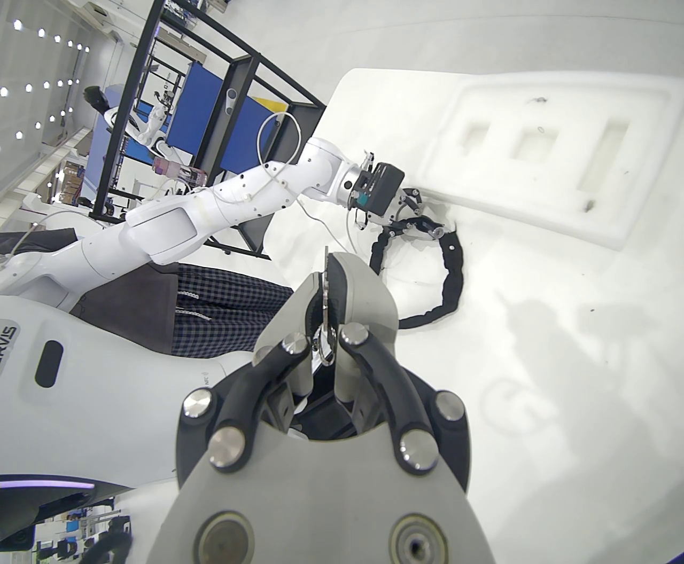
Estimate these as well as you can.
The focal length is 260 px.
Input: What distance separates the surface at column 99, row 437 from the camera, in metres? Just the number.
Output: 0.300
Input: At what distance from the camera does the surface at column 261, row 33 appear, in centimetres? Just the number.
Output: 304.0
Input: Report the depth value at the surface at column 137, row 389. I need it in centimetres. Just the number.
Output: 36.2
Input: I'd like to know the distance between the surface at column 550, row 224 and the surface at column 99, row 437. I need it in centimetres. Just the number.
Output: 63.9
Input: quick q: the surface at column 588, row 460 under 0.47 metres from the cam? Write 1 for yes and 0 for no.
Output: 1
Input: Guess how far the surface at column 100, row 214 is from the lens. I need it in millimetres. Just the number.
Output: 923
